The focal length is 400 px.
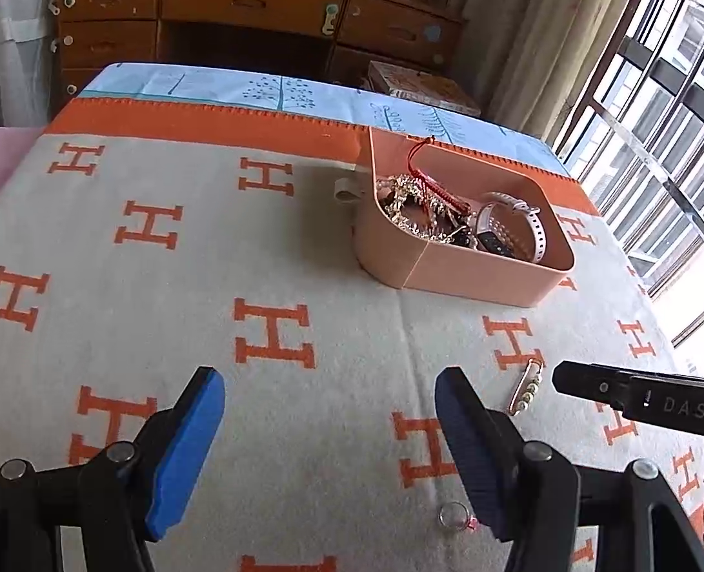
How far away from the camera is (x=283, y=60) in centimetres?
105.6

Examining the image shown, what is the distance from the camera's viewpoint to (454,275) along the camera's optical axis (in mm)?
275

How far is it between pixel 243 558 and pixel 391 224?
0.208 meters

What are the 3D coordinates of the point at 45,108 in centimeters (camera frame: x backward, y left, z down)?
(-97.1, 105.9, -60.4)

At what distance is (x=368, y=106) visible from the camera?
45.9cm

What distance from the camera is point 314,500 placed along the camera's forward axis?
0.590ft

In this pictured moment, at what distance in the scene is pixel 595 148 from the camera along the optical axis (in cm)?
79.8

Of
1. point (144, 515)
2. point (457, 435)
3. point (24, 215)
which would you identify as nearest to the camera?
point (144, 515)

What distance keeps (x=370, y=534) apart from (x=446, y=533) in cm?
4.4

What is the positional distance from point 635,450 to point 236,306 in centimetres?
32.8

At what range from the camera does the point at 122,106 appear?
0.336 meters

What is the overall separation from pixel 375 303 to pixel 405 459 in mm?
106

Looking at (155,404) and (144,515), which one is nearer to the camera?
(144,515)

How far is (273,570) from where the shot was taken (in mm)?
152

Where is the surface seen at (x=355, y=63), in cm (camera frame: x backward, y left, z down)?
(-99.7, -1.7, -62.4)

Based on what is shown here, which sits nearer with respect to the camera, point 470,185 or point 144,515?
point 144,515

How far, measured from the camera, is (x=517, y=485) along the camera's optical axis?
71mm

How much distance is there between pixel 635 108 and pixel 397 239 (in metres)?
0.841

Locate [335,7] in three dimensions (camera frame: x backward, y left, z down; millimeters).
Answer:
(-859, 36, -729)

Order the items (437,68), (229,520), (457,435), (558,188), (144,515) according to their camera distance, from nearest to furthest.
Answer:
(144,515) → (457,435) → (229,520) → (558,188) → (437,68)

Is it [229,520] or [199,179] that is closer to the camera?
[229,520]

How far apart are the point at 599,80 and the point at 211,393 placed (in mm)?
1030

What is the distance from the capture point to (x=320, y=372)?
226 millimetres
